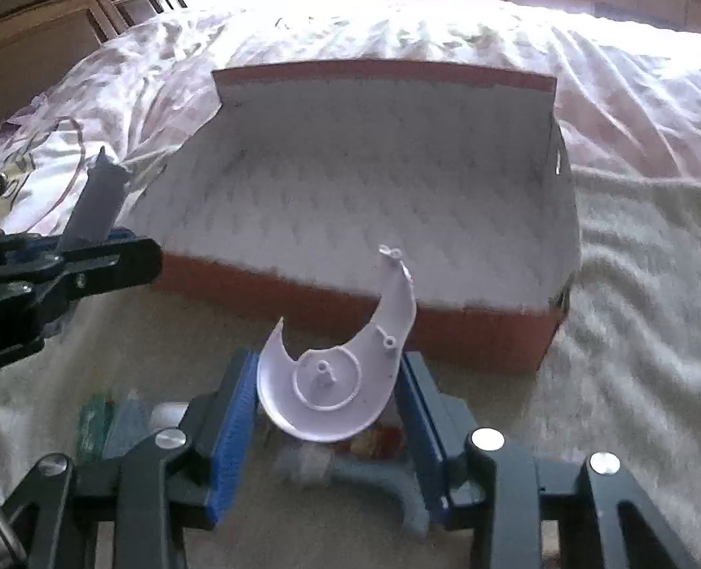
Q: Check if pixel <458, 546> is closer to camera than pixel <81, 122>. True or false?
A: true
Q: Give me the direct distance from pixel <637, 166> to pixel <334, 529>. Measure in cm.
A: 36
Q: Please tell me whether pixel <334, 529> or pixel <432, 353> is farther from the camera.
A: pixel <432, 353>
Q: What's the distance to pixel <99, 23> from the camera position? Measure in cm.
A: 79
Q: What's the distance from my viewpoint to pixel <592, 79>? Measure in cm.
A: 37
